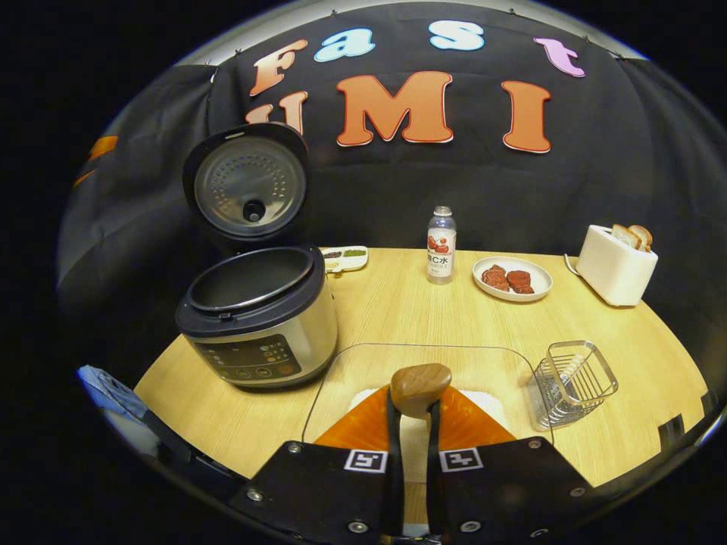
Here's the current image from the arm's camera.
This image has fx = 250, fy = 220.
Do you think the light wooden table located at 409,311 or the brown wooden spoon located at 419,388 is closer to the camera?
The brown wooden spoon.
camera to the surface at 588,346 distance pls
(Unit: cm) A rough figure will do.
18 cm.
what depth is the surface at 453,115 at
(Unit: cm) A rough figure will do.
53 cm.
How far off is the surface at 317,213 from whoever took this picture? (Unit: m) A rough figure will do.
0.85 m.
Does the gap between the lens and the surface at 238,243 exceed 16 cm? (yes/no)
Yes.
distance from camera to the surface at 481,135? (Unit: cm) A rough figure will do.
54 cm.
